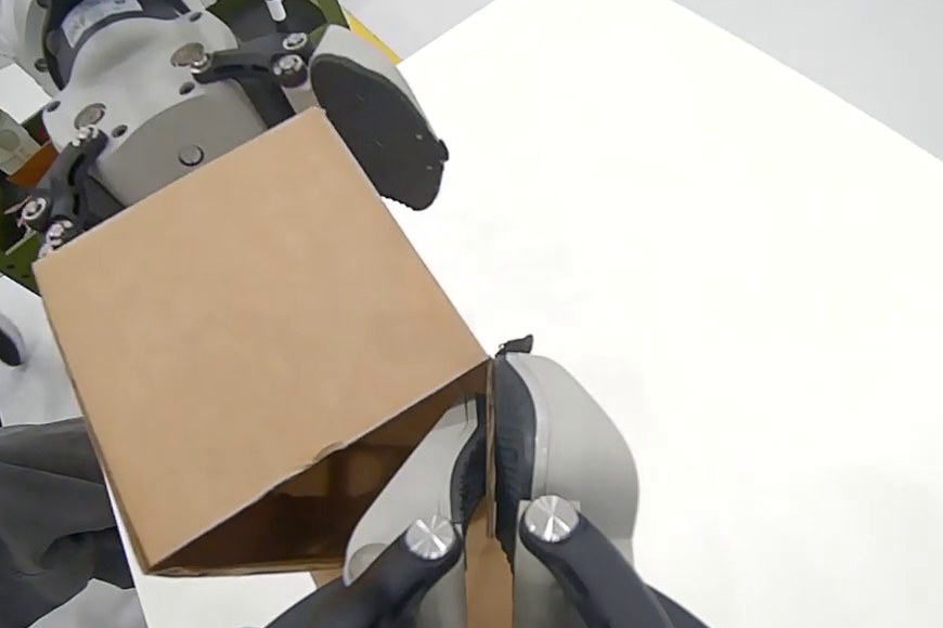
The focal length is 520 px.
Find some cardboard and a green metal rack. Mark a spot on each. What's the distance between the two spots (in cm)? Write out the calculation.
Cardboard: pixel (261, 348), depth: about 11.2 cm
Green metal rack: pixel (11, 248), depth: about 69.4 cm
Offset across the image: about 70.3 cm
Depth offset = 69.4 - 11.2 = 58.2 cm
Straight-line distance = sqrt(offset across the image^2 + depth offset^2) = sqrt(70.3^2 + 58.2^2) = 91.3 cm
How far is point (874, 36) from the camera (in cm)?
119.3
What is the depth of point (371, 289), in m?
0.12
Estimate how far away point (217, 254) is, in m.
0.12
